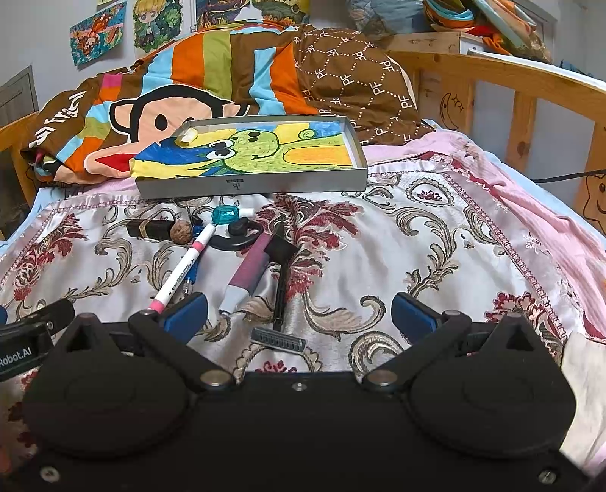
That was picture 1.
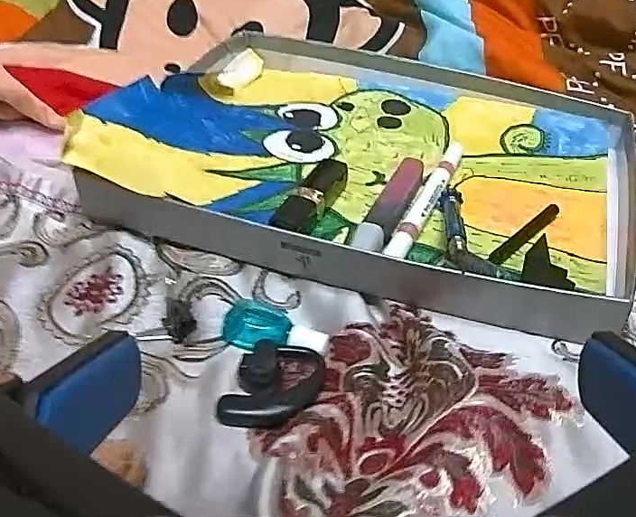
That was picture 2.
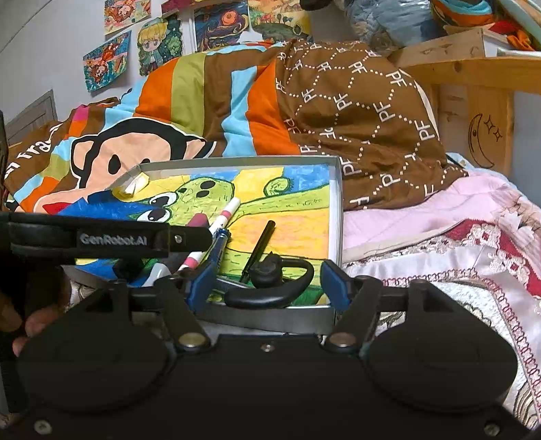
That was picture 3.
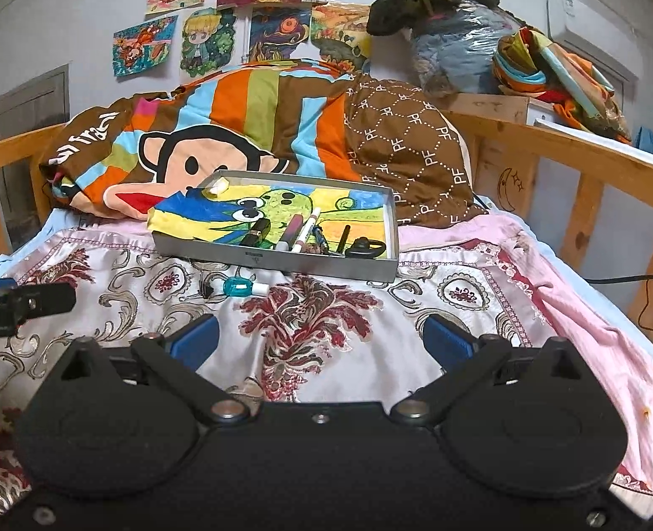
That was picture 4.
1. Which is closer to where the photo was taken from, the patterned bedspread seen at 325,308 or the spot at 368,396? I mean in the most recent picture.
The spot at 368,396.
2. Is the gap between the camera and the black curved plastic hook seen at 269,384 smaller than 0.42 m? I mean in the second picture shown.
Yep.
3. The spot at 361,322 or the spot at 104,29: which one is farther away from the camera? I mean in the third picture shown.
The spot at 104,29.
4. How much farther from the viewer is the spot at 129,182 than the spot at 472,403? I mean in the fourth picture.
0.53 m.
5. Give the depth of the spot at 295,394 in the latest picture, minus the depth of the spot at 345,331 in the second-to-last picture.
0.19 m.
